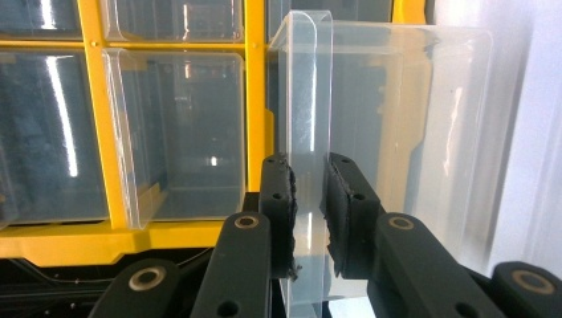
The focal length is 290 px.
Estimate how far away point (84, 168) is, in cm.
18.8
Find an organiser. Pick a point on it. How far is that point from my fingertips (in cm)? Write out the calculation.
Where the fingertips would meet: at (305, 178), depth: about 11.4 cm
Organiser: at (52, 184), depth: about 18.9 cm
Forward = object depth - fingertip depth = 18.9 - 11.4 = 7.5 cm
Right of the fingertips: about -16.1 cm
Down from the fingertips: about 1.0 cm
Distance = sqrt(forward^2 + right^2 + down^2) = sqrt(7.5^2 + (-16.1)^2 + 1.0^2) = 17.8 cm
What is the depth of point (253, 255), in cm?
6.1
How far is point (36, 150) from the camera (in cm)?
18.4
